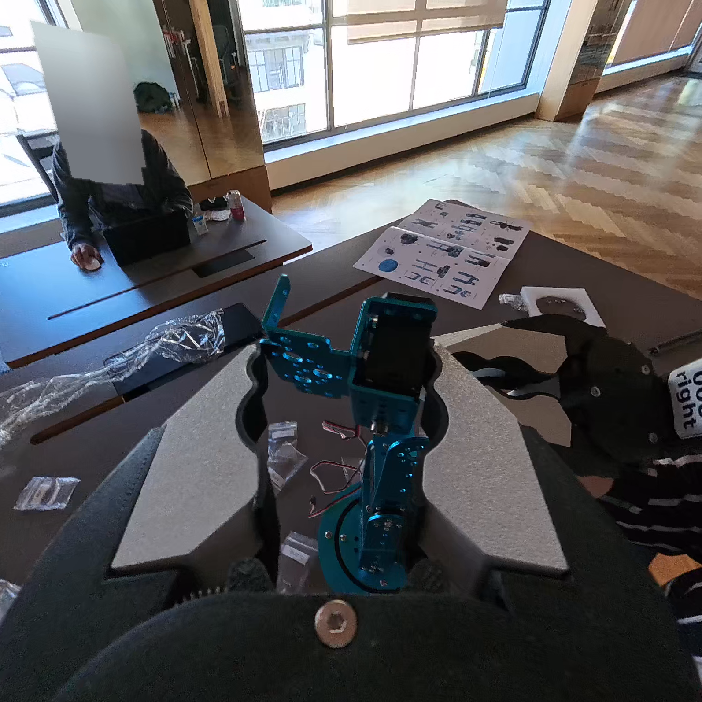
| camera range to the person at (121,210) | 181.1 centimetres |
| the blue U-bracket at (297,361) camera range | 13.0 centimetres |
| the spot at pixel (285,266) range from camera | 78.7 centimetres |
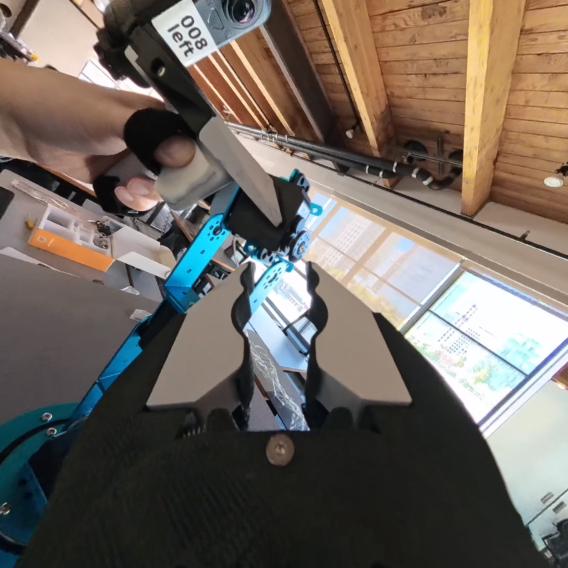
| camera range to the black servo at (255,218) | 14.1 centimetres |
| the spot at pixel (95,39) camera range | 464.3 centimetres |
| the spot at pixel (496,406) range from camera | 258.1 centimetres |
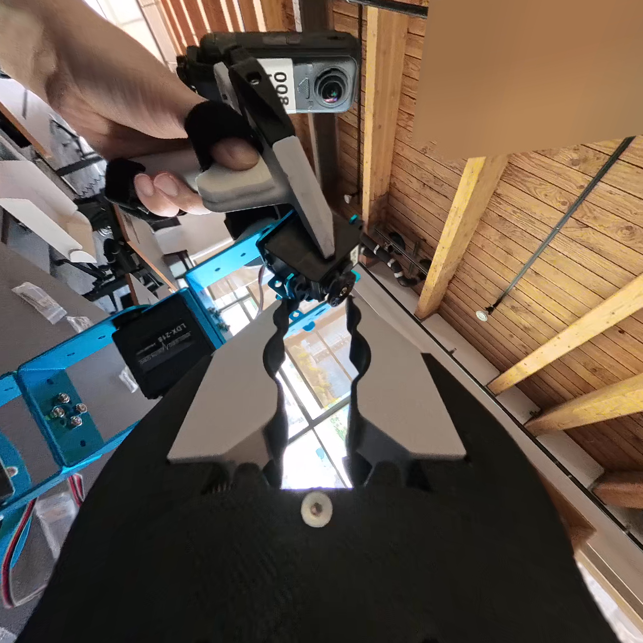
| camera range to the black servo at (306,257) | 13.9 centimetres |
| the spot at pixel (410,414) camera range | 7.2 centimetres |
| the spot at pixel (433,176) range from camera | 264.8 centimetres |
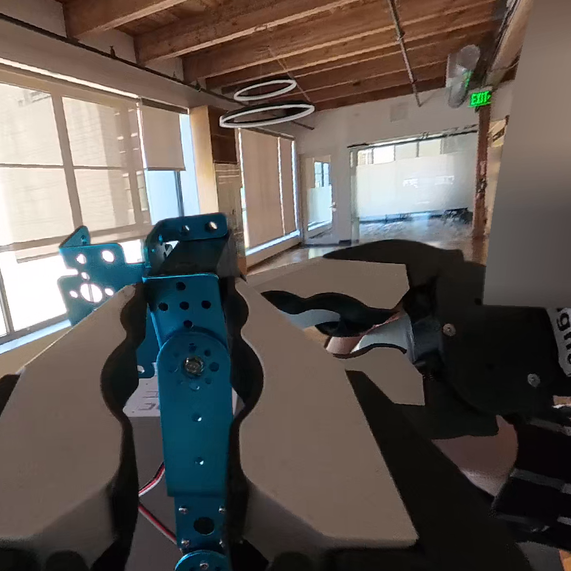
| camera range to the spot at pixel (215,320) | 14.1 centimetres |
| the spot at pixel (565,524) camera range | 30.9 centimetres |
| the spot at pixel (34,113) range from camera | 415.4 centimetres |
